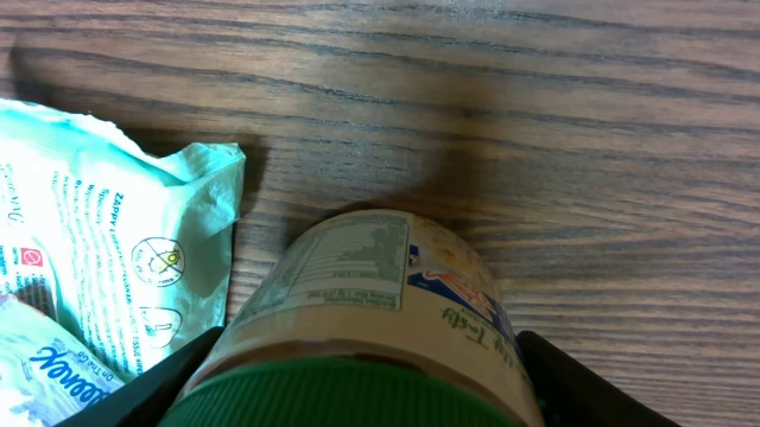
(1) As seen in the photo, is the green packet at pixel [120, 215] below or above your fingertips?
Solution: above
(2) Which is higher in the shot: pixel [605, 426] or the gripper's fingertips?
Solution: the gripper's fingertips
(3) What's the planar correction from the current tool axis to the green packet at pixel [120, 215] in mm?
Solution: left: 56 mm, up: 36 mm
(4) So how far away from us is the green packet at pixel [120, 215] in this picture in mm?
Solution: 84 mm
